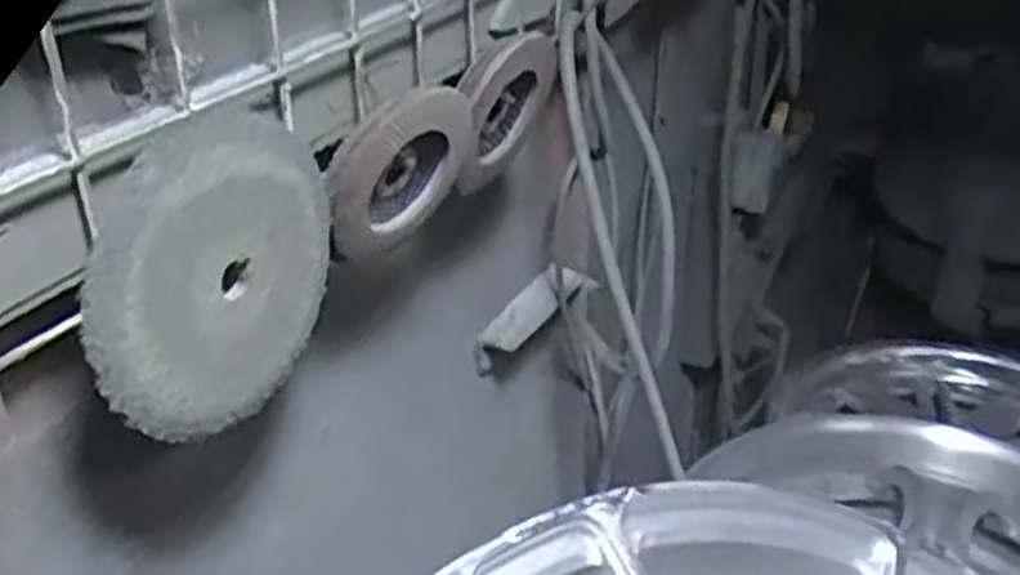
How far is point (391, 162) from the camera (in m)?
0.483
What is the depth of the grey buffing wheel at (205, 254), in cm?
41.0
